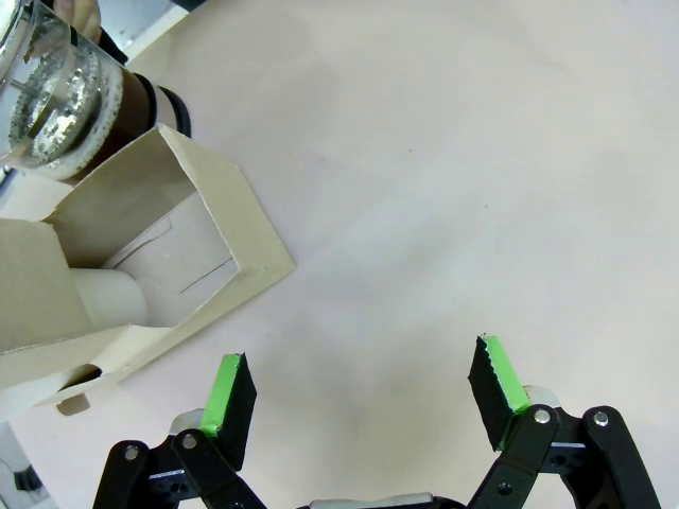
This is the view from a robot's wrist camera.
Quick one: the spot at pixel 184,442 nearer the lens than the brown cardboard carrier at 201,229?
Yes.
